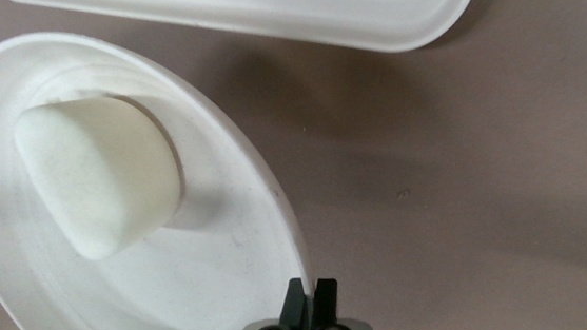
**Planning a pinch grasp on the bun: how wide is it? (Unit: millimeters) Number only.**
58

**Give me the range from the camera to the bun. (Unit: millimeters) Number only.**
160

